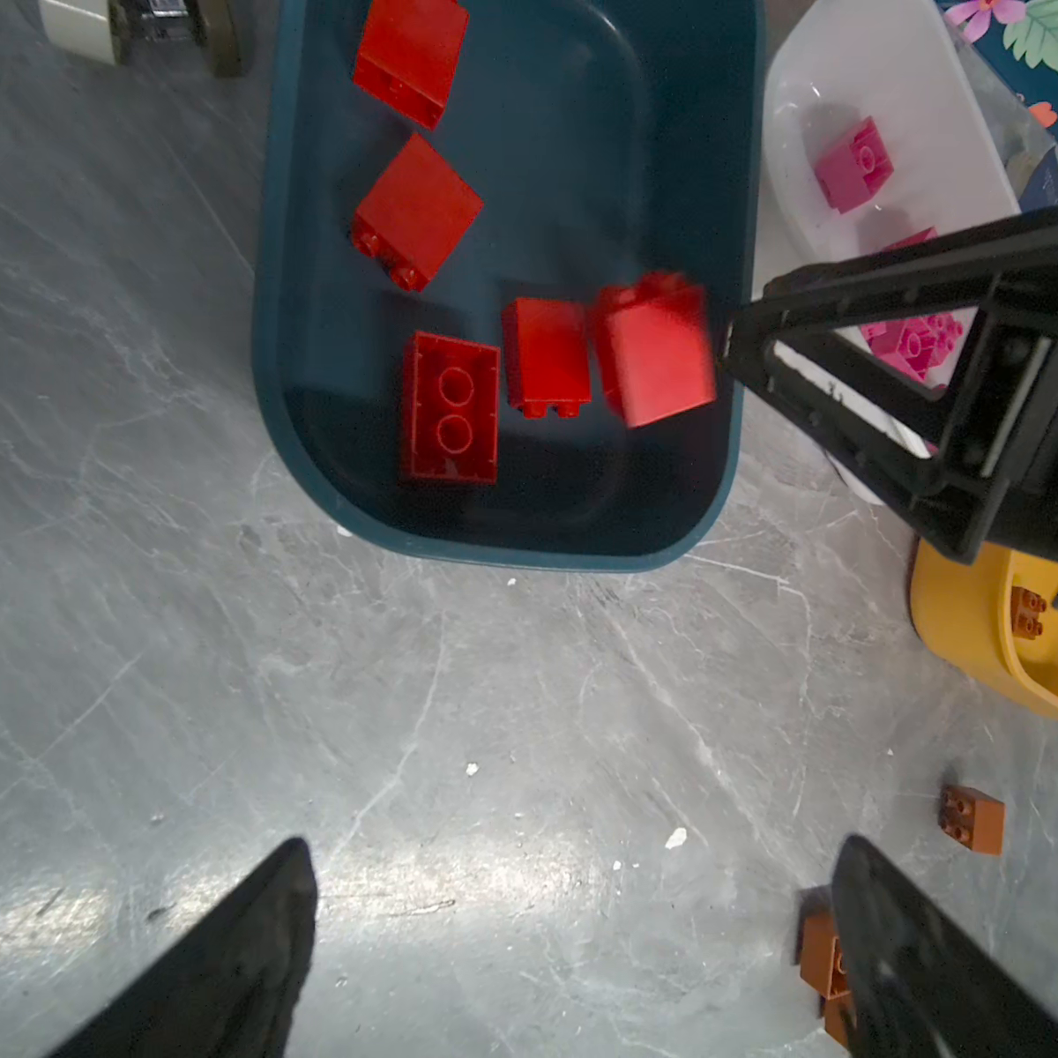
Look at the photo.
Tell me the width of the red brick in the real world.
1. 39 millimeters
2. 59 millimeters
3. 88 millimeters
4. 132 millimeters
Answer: 1
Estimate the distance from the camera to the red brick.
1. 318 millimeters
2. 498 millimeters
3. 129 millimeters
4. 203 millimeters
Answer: 4
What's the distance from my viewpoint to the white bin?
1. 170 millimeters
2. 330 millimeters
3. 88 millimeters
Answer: 2
